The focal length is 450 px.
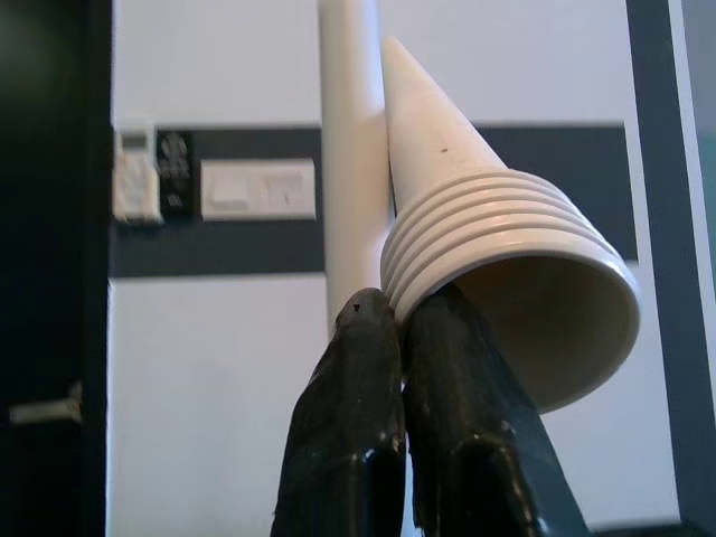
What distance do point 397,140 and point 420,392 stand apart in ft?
0.31

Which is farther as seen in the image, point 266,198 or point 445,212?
point 266,198

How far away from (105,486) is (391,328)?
1.900 feet

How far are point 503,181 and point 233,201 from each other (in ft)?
1.67

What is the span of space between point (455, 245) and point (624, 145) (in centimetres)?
72.4

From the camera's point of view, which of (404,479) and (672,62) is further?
(672,62)

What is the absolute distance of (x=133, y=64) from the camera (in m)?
0.57

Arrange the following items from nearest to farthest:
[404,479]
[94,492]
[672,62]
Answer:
[404,479], [94,492], [672,62]

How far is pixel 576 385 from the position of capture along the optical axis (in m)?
0.09

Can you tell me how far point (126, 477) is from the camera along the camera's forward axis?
50.7cm

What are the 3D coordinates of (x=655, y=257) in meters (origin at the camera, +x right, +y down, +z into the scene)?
(0.433, -0.004, 0.658)

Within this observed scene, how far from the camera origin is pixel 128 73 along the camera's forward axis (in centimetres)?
56.8

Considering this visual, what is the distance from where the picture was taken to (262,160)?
56.0cm

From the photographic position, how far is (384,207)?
0.14 meters

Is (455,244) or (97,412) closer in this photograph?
(455,244)

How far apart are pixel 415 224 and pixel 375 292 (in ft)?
0.05

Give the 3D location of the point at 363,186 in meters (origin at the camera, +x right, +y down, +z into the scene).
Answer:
(0.001, -0.024, 0.142)

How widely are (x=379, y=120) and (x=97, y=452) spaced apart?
541mm

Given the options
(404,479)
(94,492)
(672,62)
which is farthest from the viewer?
(672,62)

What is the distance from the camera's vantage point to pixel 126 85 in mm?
566

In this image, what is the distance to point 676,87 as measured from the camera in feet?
2.27

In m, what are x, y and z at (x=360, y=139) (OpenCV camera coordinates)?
(0.000, -0.040, 0.149)

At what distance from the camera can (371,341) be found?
0.07m
